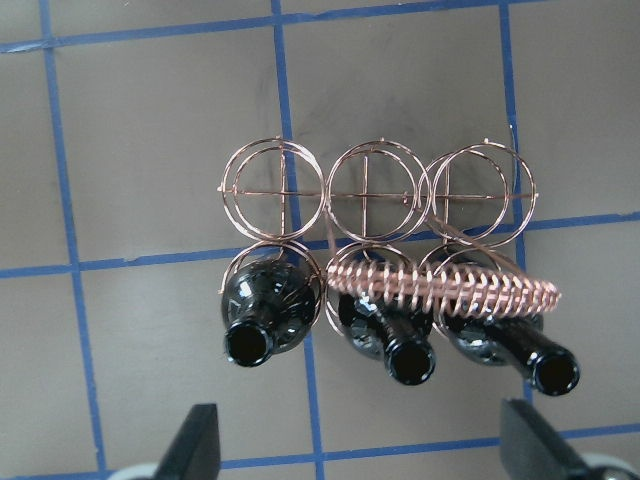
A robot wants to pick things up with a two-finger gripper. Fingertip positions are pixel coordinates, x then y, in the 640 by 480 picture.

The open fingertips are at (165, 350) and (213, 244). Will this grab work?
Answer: No

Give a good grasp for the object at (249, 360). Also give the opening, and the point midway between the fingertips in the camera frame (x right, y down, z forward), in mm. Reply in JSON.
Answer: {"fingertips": [[208, 312], [298, 357]], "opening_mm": 61, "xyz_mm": [-44, 59, 280]}

